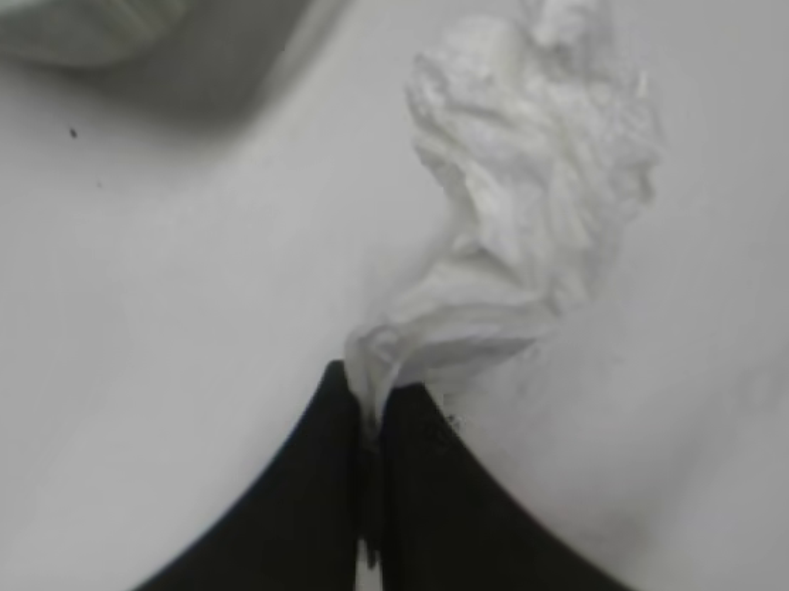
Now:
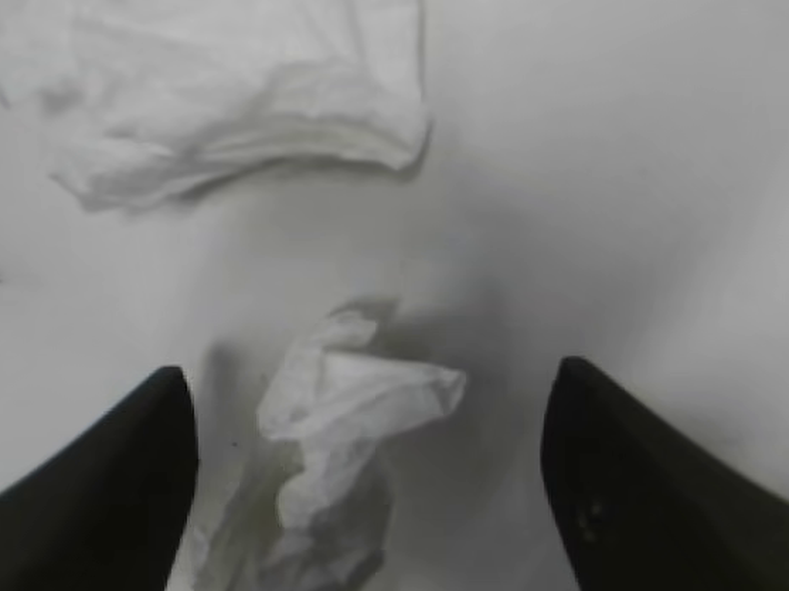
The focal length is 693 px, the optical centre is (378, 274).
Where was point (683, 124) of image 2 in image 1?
out of view
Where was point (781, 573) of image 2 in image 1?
on the gripper
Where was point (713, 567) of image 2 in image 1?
on the gripper
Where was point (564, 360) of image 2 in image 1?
on the gripper
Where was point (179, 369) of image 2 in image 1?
on the gripper
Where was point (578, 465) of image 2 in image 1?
on the gripper
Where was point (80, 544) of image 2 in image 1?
on the gripper
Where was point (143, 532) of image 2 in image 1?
on the gripper
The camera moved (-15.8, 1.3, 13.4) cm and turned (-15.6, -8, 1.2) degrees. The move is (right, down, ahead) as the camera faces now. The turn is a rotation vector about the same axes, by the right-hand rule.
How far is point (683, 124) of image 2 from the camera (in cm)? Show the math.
In image 1: out of view, so can't triangulate
Estimated depth ~ 11.8 cm
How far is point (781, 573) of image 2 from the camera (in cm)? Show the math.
In image 1: it moves with the camera, so can't triangulate
Estimated depth ~ 6.3 cm
